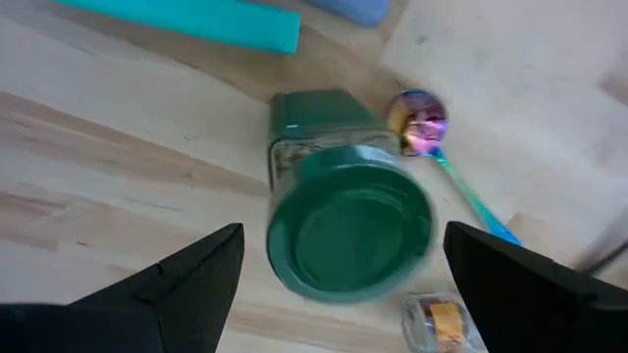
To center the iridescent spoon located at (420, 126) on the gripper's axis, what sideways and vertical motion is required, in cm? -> Move 4.3 cm to the right and 2.5 cm up.
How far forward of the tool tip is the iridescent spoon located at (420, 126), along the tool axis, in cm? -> 6.8 cm along the approach axis.
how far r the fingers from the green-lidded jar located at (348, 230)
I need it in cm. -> approx 3.2 cm
